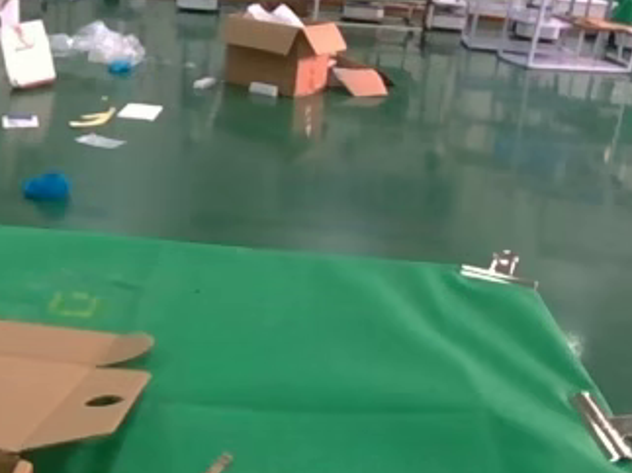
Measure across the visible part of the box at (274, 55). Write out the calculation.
True span ≈ 60.1 cm
Edge pixels: (227, 50), (330, 62)
Span in the image = sqrt((330 - 227)^2 + (62 - 50)^2) = 104 px
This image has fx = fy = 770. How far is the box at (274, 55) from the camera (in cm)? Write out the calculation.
Distance from the camera = focal length * true span / span in the image = 770 * 60.1 / 104 = 445.0 cm
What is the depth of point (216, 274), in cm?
74.9
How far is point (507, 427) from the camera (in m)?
0.55
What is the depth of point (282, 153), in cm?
349.1
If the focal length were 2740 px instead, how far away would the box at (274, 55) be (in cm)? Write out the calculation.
Distance from the camera = focal length * true span / span in the image = 2740 * 60.1 / 104 = 1583.4 cm
